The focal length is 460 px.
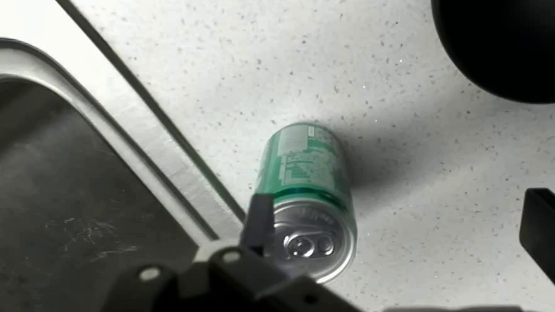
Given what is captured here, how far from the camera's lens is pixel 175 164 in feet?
1.088

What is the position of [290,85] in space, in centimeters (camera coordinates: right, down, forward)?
(0.9, -4.6, 30.0)

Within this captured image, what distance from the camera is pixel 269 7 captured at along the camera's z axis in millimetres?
281

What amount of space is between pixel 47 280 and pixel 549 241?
22.24 inches

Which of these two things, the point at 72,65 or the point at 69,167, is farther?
the point at 69,167

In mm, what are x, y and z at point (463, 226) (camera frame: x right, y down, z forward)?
(139, 53, 334)

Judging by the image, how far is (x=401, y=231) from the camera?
0.341 meters

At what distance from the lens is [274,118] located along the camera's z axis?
0.311 metres

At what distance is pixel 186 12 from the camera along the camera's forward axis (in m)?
0.287

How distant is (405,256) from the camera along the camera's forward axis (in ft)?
1.149

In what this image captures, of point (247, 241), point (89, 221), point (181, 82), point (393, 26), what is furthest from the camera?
point (89, 221)

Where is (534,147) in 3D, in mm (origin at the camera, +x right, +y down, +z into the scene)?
(176, -6, 303)

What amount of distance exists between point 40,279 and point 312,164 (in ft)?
1.488

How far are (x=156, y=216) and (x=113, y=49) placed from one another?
24.9 centimetres

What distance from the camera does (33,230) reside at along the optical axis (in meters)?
0.531

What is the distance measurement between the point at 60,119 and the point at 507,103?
393mm

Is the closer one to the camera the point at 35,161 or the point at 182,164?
the point at 182,164

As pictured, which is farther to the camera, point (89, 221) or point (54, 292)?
point (54, 292)

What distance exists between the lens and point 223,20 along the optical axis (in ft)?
0.939

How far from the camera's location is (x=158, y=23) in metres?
0.291

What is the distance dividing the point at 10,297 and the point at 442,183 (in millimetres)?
526

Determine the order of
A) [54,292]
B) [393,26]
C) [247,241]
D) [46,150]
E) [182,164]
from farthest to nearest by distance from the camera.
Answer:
[54,292], [46,150], [182,164], [393,26], [247,241]

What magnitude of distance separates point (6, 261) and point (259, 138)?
399mm
